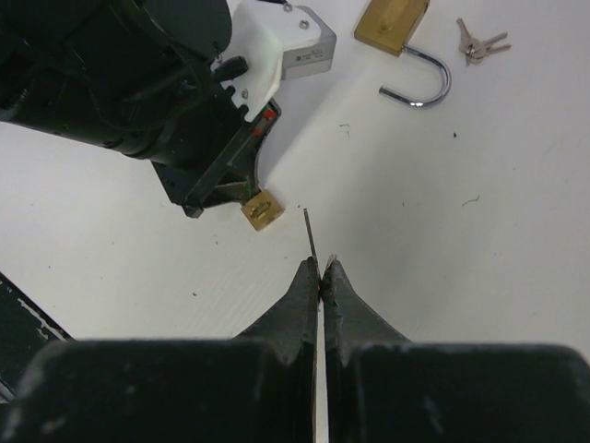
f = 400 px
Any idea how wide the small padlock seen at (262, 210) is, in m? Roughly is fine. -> 0.03 metres
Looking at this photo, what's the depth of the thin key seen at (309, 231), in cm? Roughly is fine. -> 36 centimetres
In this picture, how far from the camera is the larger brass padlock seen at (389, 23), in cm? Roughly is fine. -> 39 centimetres
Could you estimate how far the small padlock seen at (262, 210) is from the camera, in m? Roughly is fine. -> 0.36 metres
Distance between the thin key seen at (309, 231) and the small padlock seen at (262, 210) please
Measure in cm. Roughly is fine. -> 5 centimetres
